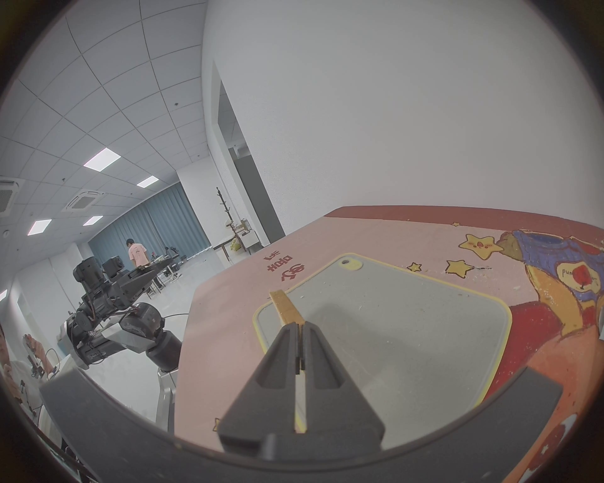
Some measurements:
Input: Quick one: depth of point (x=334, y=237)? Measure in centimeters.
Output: 39.1 cm
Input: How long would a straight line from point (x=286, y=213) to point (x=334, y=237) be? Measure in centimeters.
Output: 84.5 cm
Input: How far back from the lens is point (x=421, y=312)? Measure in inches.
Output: 5.2 in
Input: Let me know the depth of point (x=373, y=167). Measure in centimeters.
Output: 43.5 cm
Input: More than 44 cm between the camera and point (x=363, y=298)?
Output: no
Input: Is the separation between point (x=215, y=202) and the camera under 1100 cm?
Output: yes
